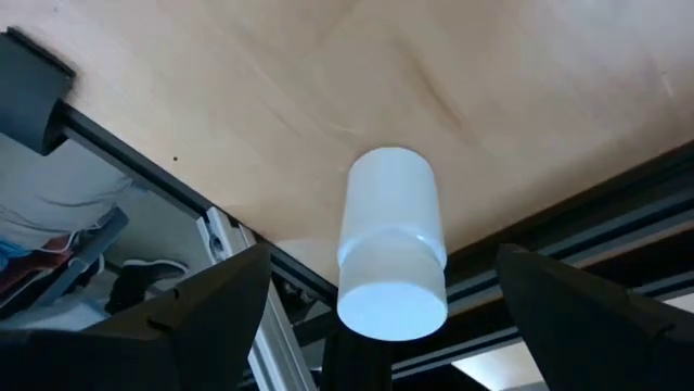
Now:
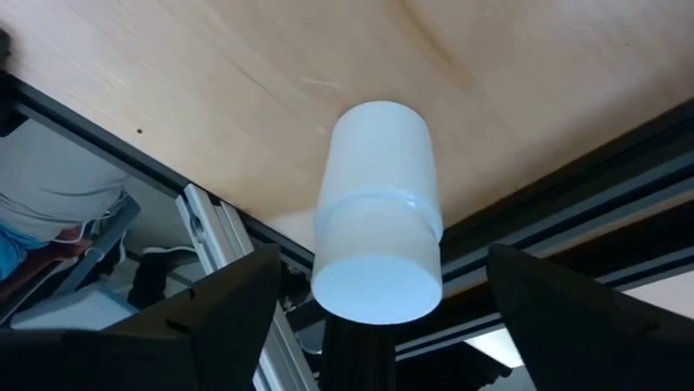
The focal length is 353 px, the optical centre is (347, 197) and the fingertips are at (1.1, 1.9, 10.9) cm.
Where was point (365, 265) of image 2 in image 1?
[382, 289]
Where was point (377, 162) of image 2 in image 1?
[392, 201]
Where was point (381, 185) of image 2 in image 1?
[395, 221]
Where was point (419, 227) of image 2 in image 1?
[426, 258]
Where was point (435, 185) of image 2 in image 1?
[439, 222]
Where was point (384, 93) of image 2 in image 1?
[396, 140]
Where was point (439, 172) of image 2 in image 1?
[439, 208]
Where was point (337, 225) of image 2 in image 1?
[358, 256]
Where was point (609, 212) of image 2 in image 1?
[597, 245]
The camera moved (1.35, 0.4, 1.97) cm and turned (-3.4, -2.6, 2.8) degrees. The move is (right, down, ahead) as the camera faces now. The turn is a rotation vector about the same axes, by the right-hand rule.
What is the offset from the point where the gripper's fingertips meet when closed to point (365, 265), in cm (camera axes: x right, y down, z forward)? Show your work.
Match in image 1: (382, 289)
Lens distortion: small
Without the rotation = (382, 289) rotated by (3.4, 2.6, -2.8) degrees = (402, 265)
Shift in x = 402 - 365 = 37 px
Pixels from centre = 402 - 347 = 55 px
Depth = (focal length · move right - pixels from centre · move ahead) / shift = (353 · 1.35 - 55 · 1.97) / 37 = (476.55 - 108.35) / 37 = 368.2 / 37 = 10.0 cm
Right of the camera = (x - centre x) · depth / focal length = (365 - 347) · 10.0 / 353 = 0.5 cm
Down from the camera = (y - centre y) · depth / focal length = (265 - 197) · 10.0 / 353 = 1.9 cm
Offset = (right, down, depth) - fingertips = (0.5, 1.9, 10.0) - (1.1, 1.9, 10.9) = (-0.6, 0.0, -0.9) cm
Would the fingertips close on that exact spot? yes
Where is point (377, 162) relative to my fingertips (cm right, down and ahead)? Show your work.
Match in image 1: (392, 201)
Lens distortion: small
Without the rotation = (392, 201) rotated by (3.4, 2.6, -2.8) degrees = (408, 177)
Shift in x = 408 - 377 = 31 px
Pixels from centre = 408 - 347 = 61 px
Depth = (focal length · move right - pixels from centre · move ahead) / shift = (353 · 1.35 - 61 · 1.97) / 31 = (476.55 - 120.17) / 31 = 356.38 / 31 = 11.5 cm
Right of the camera = (x - centre x) · depth / focal length = (377 - 347) · 11.5 / 353 = 1.0 cm
Down from the camera = (y - centre y) · depth / focal length = (162 - 197) · 11.5 / 353 = -1.1 cm
Offset = (right, down, depth) - fingertips = (1.0, -1.1, 11.5) - (1.1, 1.9, 10.9) = (-0.1, -3.0, 0.6) cm
Would the fingertips close on that exact spot? no
